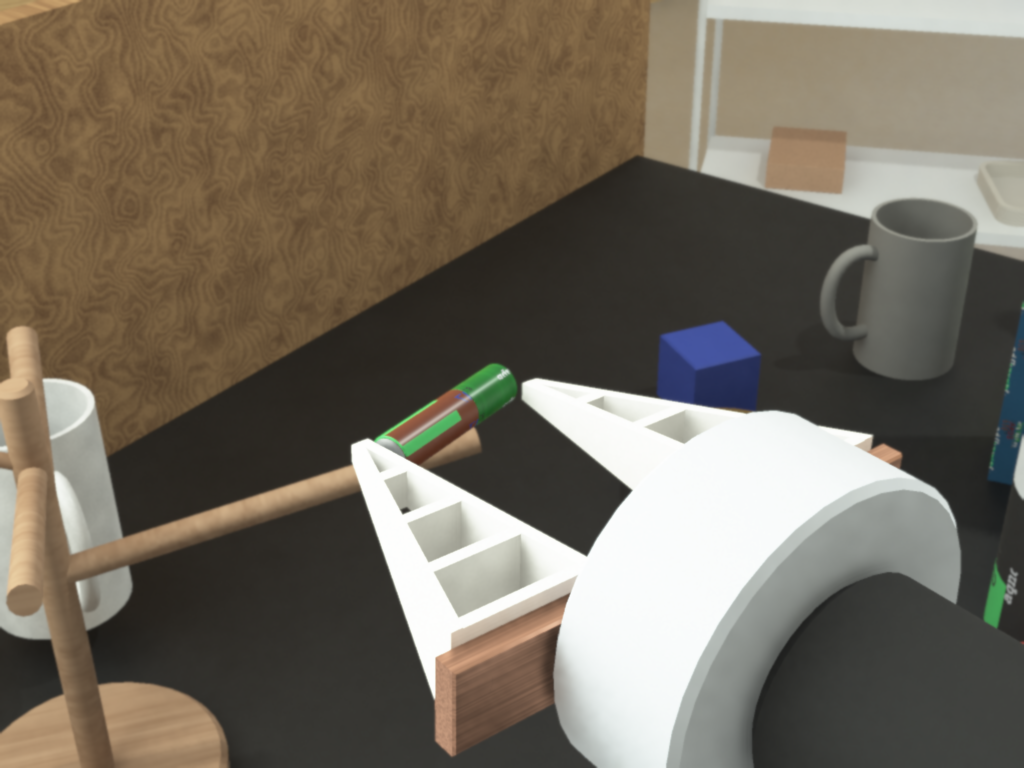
lens-to-block located at <708, 368> distance (millimetres): 924
distance camera to point <72, 651> (millimetres): 632
camera-to-battery located at <451, 415> distance (millimetres): 334
sensor-to-mug located at <907, 288> distance (millimetres): 963
sensor-to-point <34, 259> distance (millimetres): 830
